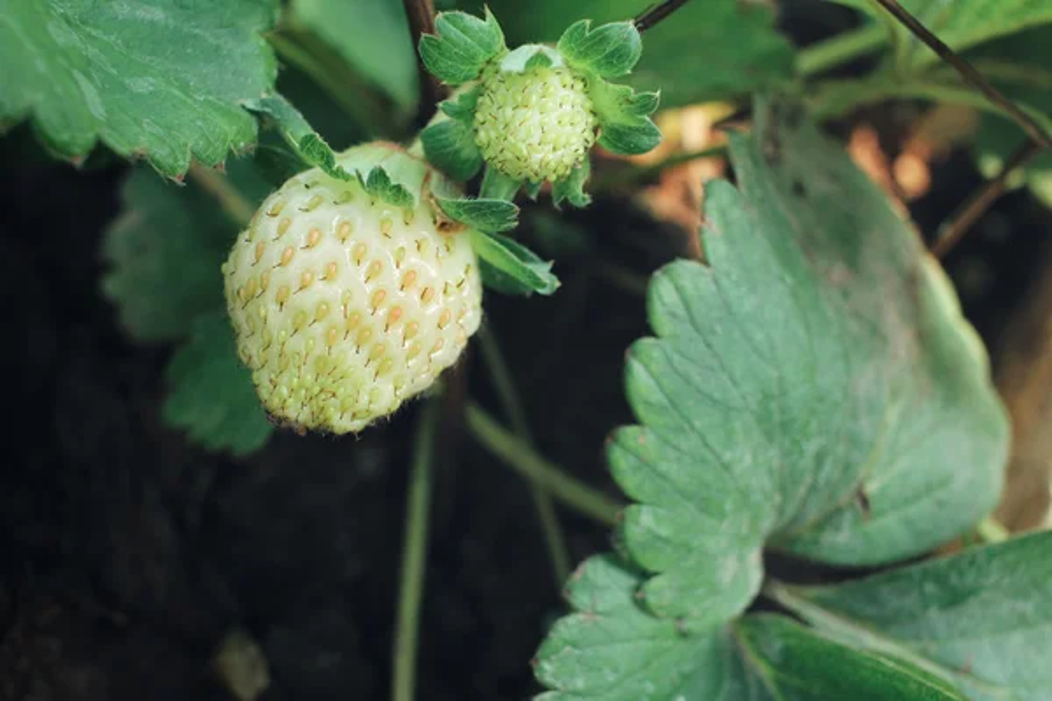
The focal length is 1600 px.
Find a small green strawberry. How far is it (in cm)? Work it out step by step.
Pixel: (353, 291)
Endpoints: (297, 428), (405, 155)
Size in the image = √((405 − 297)² + (428 − 155)²) = 294 px
Real size ≈ 2.7 cm
Depth = focal length × real size ÷ size in the image = 1600 × 2.7 ÷ 294 = 14.7 cm
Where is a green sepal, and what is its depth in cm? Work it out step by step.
Pixel: (298, 134)
Endpoints: (258, 99), (349, 179)
Size in the image = √((349 − 258)² + (179 − 99)²) = 121 px
Real size ≈ 1.1 cm
Depth = focal length × real size ÷ size in the image = 1600 × 1.1 ÷ 121 = 14.5 cm
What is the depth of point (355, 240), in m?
0.143
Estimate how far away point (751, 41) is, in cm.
19.7
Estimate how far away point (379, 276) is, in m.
0.144
